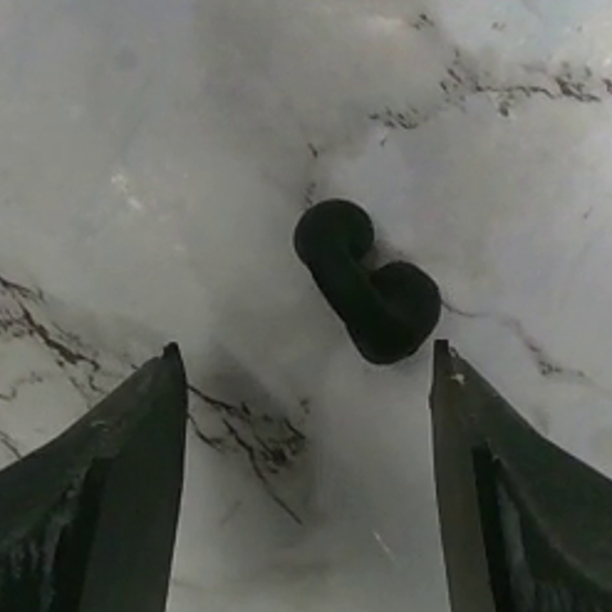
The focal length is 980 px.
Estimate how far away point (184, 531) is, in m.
0.175
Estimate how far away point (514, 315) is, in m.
0.163
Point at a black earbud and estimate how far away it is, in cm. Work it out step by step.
Pixel: (392, 306)
Edges: (301, 218), (421, 343)
Size in pixels = √((421 − 301)² + (343 − 218)²) = 173 px
True size ≈ 2.8 cm
Distance = focal length × true size / size in pixels = 980 × 2.8 / 173 = 15.9 cm
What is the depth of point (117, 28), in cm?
15.6
